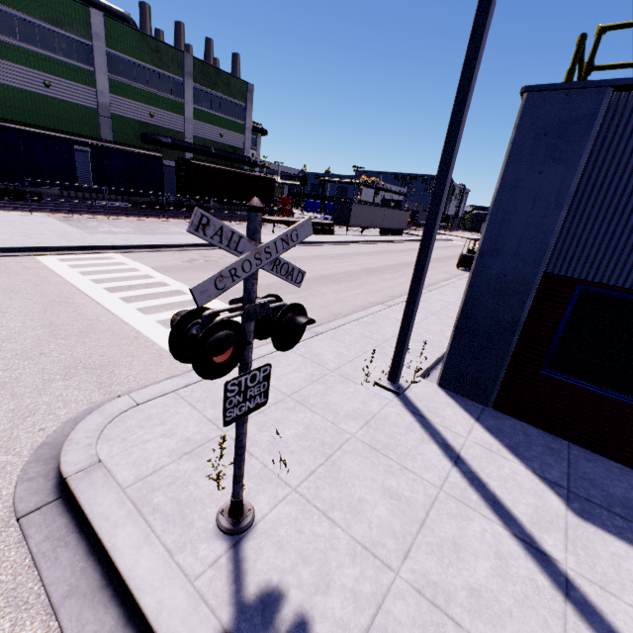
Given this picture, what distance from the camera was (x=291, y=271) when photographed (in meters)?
2.50

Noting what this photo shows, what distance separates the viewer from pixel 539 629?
102 inches

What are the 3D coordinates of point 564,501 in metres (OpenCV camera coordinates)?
(3.04, 2.28, 3.88)

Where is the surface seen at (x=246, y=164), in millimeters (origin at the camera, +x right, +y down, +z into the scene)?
(-8599, -18723, 39031)

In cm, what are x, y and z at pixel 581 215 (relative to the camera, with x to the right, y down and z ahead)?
(381, -146, 455)

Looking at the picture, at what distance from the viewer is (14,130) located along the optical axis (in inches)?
805

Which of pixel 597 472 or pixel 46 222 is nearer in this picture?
pixel 597 472

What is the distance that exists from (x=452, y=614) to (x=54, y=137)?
31229mm

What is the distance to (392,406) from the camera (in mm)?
5285

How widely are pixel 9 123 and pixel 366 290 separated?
27706mm

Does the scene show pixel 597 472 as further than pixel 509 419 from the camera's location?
No

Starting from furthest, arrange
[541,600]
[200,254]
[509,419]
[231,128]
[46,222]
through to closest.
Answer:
[231,128], [46,222], [200,254], [509,419], [541,600]

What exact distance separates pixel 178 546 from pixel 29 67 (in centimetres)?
3554

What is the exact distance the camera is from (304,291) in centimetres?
1219

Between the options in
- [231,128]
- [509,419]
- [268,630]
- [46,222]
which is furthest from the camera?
[231,128]

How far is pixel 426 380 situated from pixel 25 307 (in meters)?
9.42

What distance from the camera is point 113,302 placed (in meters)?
8.63

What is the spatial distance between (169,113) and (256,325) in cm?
3851

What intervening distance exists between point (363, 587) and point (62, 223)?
22318 millimetres

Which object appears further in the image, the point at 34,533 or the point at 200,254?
the point at 200,254

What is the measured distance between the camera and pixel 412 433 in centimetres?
471

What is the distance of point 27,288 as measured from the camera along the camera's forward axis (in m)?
8.74

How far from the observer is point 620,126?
4.15 meters
